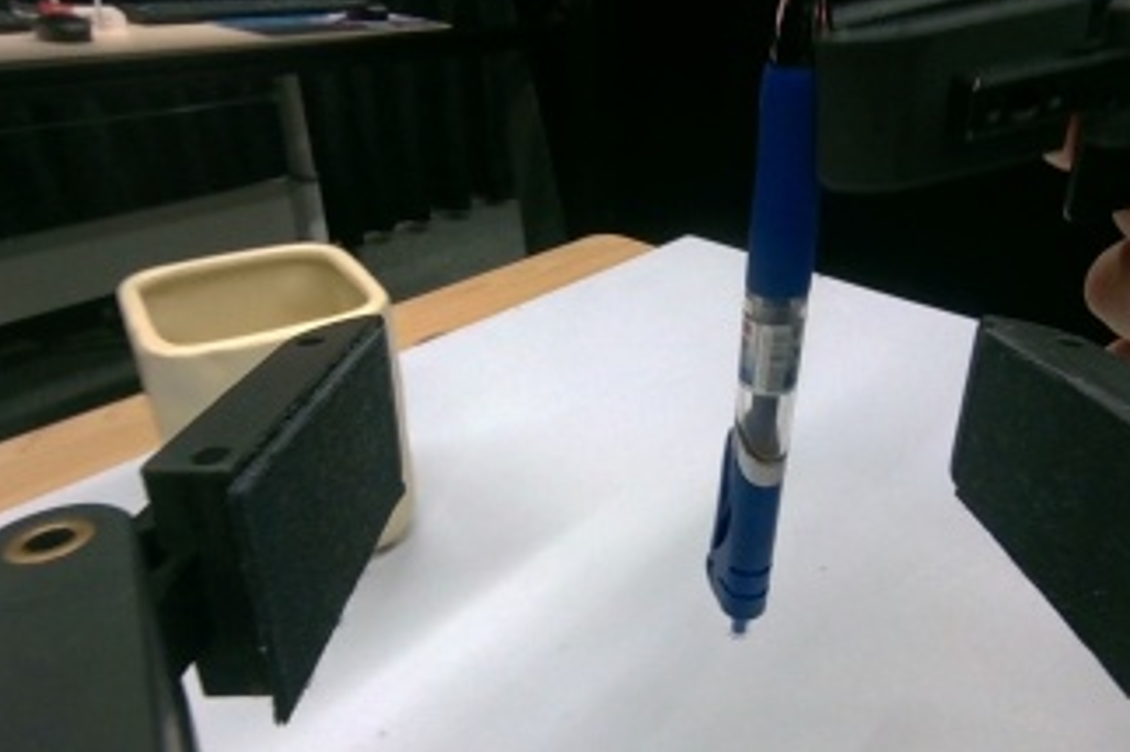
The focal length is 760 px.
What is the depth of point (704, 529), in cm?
32.7
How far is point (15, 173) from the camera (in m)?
1.593
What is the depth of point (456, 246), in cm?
239.4
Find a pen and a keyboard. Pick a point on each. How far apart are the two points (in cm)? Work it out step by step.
Pen: at (785, 194), depth ~ 12.8 cm
Keyboard: at (176, 12), depth ~ 129.7 cm
Gap in the image plane ~ 101.4 cm
Depth gap = 129.7 - 12.8 = 116.9 cm
Straight-line distance = sqrt(gap in the image plane**2 + depth gap**2) = sqrt(101.4**2 + 116.9**2) = 154.8 cm
